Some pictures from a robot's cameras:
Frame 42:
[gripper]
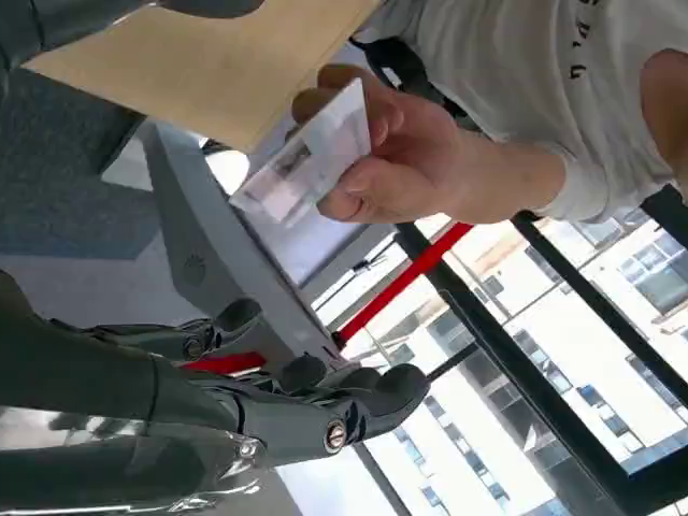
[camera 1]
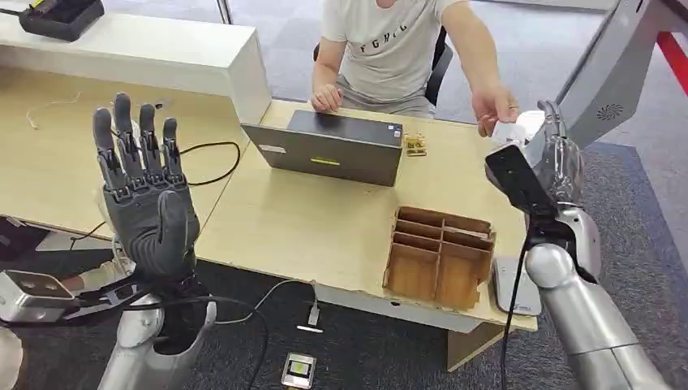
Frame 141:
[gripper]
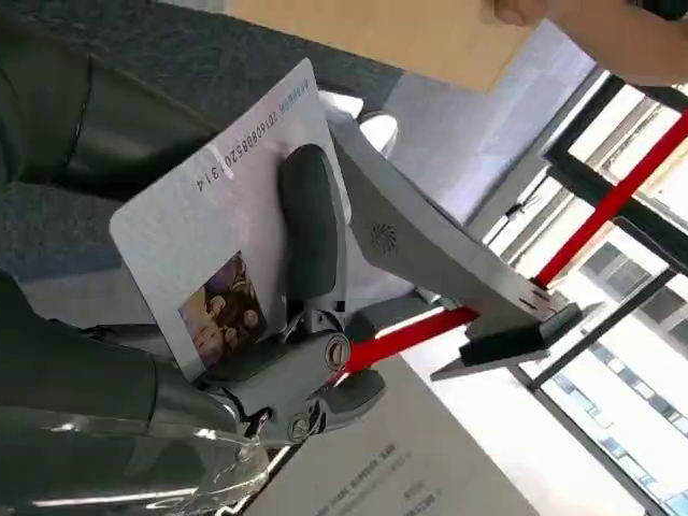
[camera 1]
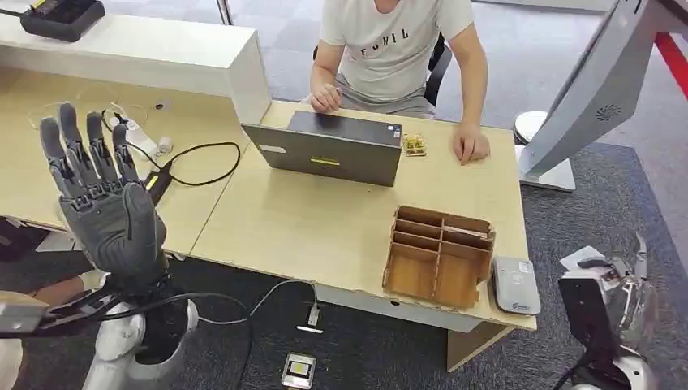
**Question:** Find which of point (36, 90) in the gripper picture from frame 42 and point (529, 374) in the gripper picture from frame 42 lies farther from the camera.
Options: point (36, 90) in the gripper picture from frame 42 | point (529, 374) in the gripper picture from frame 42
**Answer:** point (529, 374) in the gripper picture from frame 42

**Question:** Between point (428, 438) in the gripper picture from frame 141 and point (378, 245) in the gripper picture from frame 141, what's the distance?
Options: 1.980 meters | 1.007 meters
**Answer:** 1.980 meters

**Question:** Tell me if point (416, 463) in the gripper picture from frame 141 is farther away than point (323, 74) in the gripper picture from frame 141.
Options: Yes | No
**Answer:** Yes

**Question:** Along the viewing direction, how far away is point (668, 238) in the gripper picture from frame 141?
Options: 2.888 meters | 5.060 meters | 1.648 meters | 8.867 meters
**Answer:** 2.888 meters

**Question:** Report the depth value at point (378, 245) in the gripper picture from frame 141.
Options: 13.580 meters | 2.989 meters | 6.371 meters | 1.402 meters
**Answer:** 1.402 meters

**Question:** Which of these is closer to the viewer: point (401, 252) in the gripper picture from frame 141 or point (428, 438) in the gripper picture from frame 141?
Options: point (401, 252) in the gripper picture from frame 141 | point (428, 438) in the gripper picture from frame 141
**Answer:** point (401, 252) in the gripper picture from frame 141

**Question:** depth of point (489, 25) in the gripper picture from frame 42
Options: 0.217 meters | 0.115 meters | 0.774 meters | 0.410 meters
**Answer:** 0.774 meters

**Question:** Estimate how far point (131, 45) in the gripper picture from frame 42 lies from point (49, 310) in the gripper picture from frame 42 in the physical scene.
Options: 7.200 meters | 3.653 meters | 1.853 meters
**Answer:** 1.853 meters

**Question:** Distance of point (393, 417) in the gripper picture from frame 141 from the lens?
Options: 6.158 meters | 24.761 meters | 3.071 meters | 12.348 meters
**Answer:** 3.071 meters

